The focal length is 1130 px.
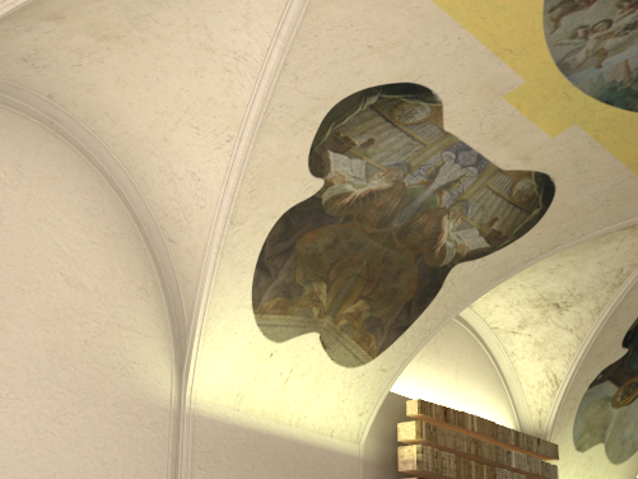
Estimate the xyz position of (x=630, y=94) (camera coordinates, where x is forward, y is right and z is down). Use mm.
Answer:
(12096, 3282, -1520)

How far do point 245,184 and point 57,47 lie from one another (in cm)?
223

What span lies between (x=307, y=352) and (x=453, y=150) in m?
2.78

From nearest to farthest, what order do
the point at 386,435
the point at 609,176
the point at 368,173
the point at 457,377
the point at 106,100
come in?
1. the point at 106,100
2. the point at 368,173
3. the point at 609,176
4. the point at 386,435
5. the point at 457,377

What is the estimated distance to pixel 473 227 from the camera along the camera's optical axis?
13323 millimetres

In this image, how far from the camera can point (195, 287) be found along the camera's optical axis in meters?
11.4

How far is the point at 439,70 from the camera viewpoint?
10992 mm

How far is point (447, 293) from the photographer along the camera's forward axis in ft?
45.8

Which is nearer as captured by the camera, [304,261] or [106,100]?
[106,100]

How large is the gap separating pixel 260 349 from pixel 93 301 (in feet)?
7.05

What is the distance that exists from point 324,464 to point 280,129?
436 cm

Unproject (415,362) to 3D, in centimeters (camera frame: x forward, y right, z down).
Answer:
(1543, 132, 168)

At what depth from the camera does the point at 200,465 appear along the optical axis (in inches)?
448

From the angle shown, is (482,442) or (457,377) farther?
(457,377)

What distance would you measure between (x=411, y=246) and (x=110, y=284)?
146 inches

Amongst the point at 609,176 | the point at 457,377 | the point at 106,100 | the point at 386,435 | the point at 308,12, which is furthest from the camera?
the point at 457,377

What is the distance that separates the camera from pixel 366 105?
11.0 meters

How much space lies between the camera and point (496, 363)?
1734 cm

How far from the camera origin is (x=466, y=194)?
12797 mm

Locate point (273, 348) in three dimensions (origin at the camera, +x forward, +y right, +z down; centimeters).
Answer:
(1232, -50, 119)

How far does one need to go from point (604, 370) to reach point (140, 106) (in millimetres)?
9627

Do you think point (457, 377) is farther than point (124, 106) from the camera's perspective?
Yes

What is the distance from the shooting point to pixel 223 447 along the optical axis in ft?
38.5
